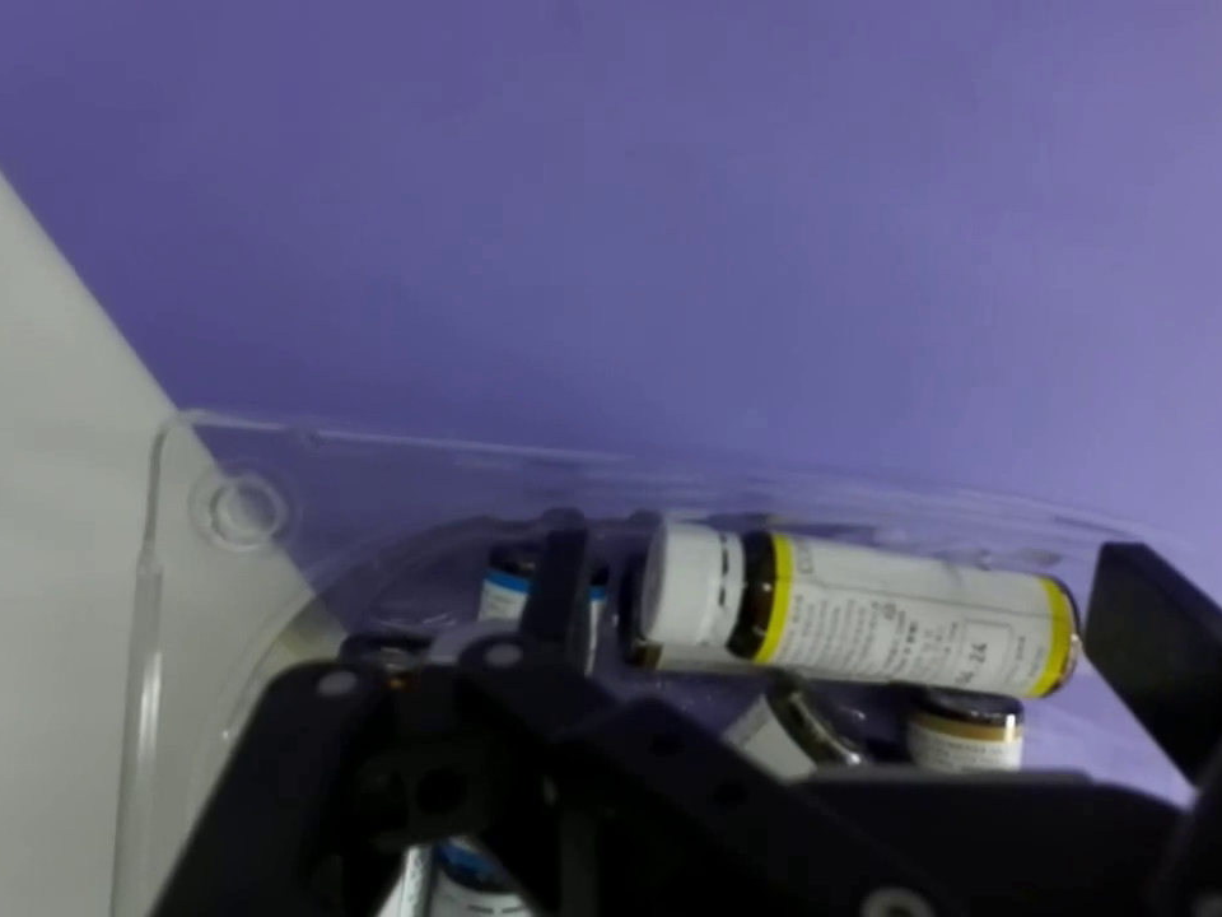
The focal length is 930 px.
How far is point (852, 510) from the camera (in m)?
0.217
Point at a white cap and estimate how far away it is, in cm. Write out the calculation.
Location: (696, 555)
Opposite edges: (685, 645), (702, 526)
Apparent size = sqrt((702 - 685)^2 + (645 - 526)^2) = 120 px
Actual size: about 2.1 cm
Depth = focal length * actual size / apparent size = 930 * 2.1 / 120 = 16.3 cm
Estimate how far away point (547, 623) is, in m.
0.127
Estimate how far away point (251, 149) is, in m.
0.189
